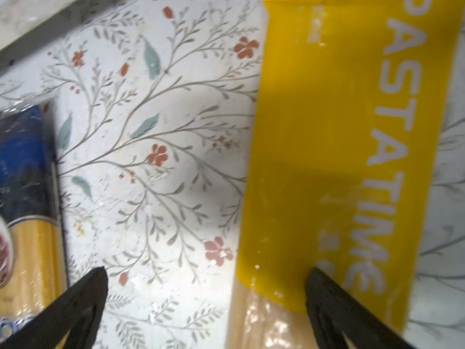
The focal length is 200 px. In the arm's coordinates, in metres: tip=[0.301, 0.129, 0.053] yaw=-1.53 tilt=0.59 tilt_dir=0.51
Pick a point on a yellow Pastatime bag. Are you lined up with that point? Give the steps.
Yellow Pastatime bag: pixel (359, 49)
Going straight down, the gripper lands at: (222, 248)
Offset right in the picture ≈ 0.070 m
Offset up in the picture ≈ 0.098 m
Picture right, in the arm's axes = (cos(yaw), sin(yaw)) = (cos(-1.53), sin(-1.53)) = (0.041, -0.999)
Picture up, in the arm's axes = (-sin(yaw), cos(yaw)) = (0.999, 0.041)
Move = offset right × picture right + offset up × picture up = 0.070 × (0.041, -0.999) + 0.098 × (0.999, 0.041) = (0.101, -0.066) m
New position = tip + move = (0.301, 0.129) + (0.101, -0.066) = (0.402, 0.063) m
Distance to move = √(0.101² + (-0.066)²) = 0.121 m
Lined up (within 0.02 m)? 0.121 ≥ 0.02, so no
